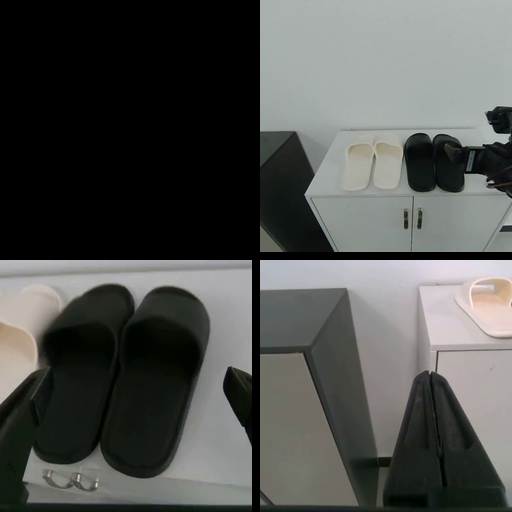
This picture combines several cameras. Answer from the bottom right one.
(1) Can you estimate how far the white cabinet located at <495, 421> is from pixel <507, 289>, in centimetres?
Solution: Best guess: 22.8 cm.
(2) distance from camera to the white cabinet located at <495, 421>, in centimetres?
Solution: The camera is 38.9 cm from the white cabinet located at <495, 421>.
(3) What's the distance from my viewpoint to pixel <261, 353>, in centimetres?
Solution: Roughly 36.4 cm.
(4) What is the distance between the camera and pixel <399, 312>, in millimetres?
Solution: About 571 mm.
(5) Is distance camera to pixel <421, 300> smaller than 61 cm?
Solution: yes
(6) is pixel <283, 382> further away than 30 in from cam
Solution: no
